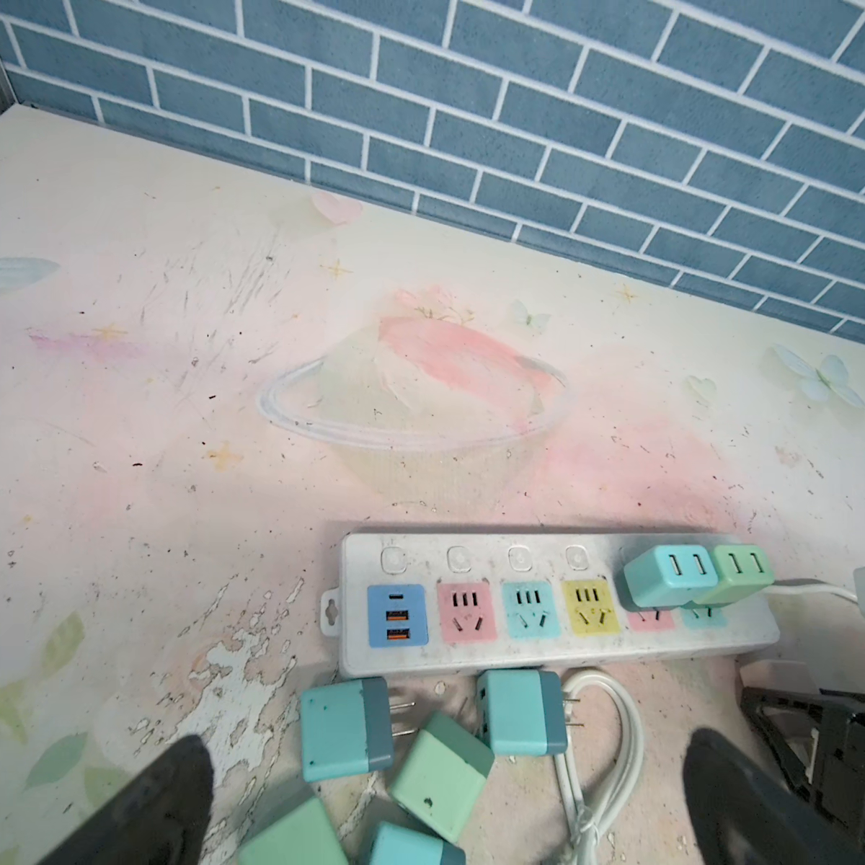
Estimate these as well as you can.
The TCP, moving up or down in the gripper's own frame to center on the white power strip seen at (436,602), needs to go 0.111 m down.
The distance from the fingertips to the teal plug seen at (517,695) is 0.206 m.
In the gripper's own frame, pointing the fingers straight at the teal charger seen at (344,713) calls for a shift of 0.050 m to the left and 0.133 m down.
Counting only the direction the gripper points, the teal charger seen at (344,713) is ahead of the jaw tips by 0.115 m.
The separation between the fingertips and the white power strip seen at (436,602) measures 0.203 m.
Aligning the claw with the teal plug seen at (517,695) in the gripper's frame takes 0.046 m to the right and 0.147 m down.
